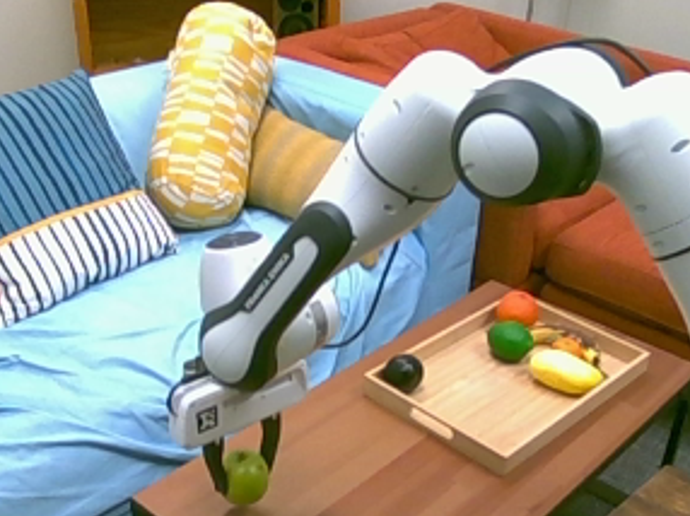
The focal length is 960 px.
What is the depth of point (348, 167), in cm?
92.5
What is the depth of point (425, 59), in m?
0.87
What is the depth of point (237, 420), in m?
1.23
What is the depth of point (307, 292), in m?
0.96
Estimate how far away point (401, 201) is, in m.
0.92
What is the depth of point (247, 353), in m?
1.02
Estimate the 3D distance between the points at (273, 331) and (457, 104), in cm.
29.4
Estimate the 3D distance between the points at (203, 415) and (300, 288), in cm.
28.9
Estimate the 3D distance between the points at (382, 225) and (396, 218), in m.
0.02
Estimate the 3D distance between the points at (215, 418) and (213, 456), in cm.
6.7
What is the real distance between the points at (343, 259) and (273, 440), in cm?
40.8
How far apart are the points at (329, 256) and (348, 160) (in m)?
0.09
